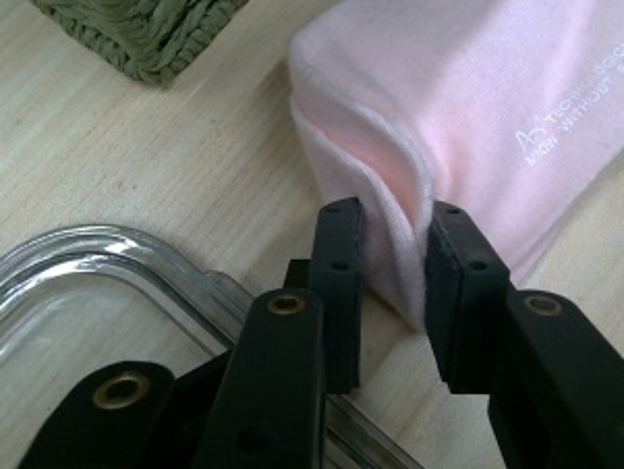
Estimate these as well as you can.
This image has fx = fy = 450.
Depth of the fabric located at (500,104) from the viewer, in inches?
I'd say 3.8 inches.
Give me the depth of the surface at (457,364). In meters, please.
Maybe 0.077 meters.
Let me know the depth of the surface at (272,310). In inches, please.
Estimated at 2.8 inches.
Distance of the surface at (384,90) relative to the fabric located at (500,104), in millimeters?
Roughly 27 millimeters.
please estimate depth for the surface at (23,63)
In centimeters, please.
12.2 centimeters.
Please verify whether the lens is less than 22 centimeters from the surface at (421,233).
yes
